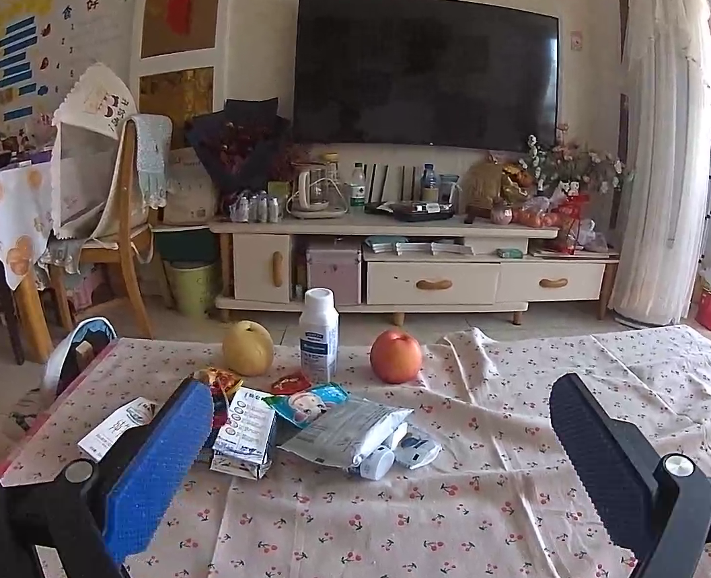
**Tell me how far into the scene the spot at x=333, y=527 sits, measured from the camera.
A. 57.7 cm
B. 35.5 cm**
B.

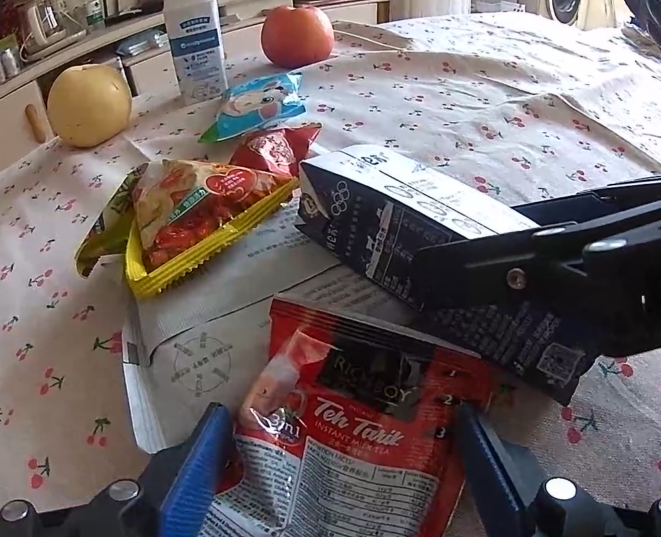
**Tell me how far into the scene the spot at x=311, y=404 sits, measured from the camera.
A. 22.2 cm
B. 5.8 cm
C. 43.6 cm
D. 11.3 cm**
D.

